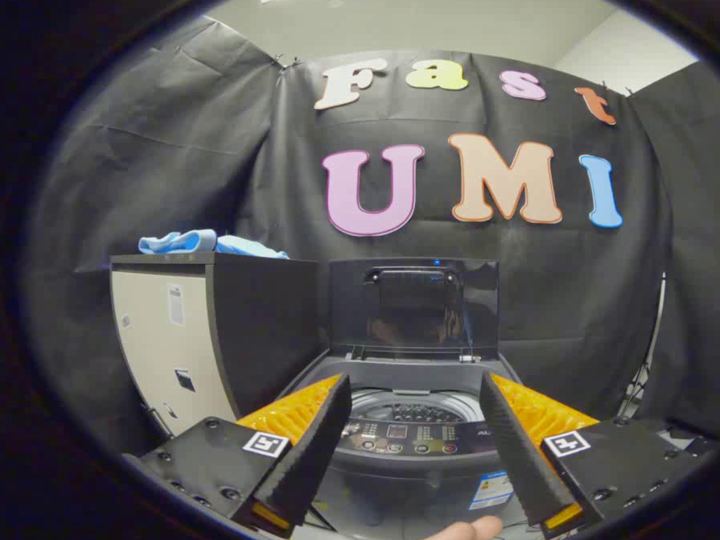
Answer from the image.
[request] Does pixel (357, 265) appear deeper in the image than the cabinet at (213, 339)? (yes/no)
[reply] yes
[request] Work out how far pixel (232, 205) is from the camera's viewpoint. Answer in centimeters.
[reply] about 83.1 centimeters
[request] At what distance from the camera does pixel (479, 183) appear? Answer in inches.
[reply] about 25.2 inches
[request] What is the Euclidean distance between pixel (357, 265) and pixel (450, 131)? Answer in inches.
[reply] about 22.2 inches
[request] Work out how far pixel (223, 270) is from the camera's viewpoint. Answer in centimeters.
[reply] about 28.6 centimeters
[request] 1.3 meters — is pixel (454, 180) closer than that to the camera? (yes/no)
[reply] yes
